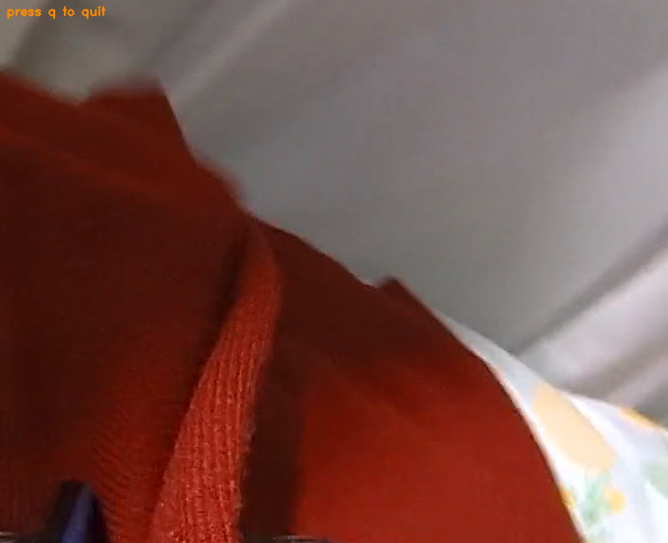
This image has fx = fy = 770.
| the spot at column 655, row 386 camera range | 62 cm |
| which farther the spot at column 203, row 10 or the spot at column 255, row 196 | The spot at column 255, row 196 |
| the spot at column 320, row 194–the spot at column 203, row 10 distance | 13 cm |
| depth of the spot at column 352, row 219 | 47 cm |
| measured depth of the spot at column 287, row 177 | 44 cm |
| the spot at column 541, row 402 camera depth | 45 cm |
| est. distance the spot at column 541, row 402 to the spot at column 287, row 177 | 20 cm |
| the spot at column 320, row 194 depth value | 45 cm |
